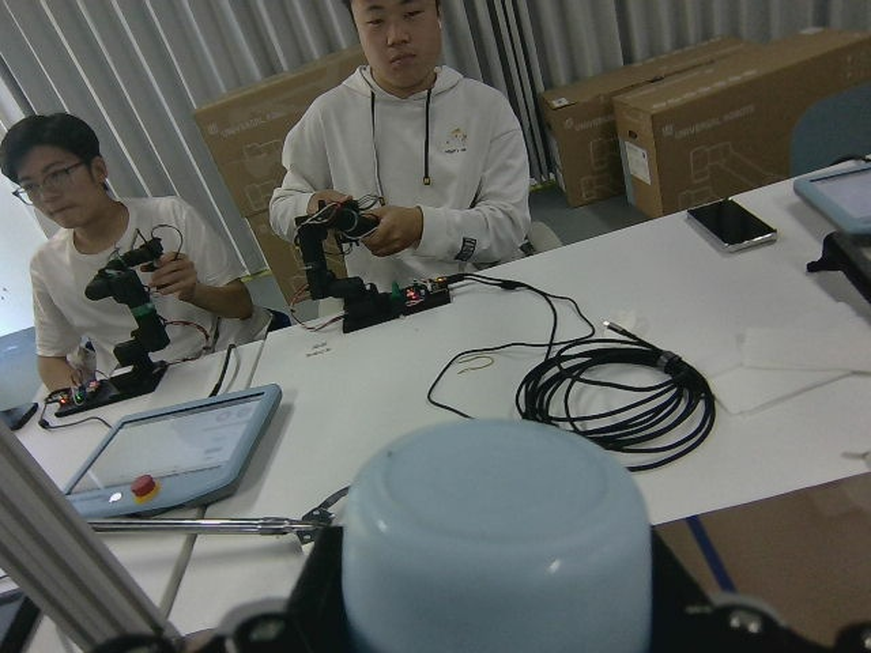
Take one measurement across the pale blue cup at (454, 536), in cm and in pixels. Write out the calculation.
Physical size ≈ 5.3 cm
Endpoints: (344, 536), (649, 536)
Size in pixels = 649 - 344 = 305 px
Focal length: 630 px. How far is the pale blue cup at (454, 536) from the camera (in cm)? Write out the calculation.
Depth = focal length × physical size / size in pixels = 630 × 5.3 / 305 = 10.9 cm
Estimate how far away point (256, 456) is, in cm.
88.6
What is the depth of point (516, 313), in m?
1.00
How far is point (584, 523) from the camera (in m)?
0.10
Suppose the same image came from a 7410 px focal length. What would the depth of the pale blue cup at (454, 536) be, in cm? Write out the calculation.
Depth = focal length × physical size / size in pixels = 7410 × 5.3 / 305 = 128.8 cm
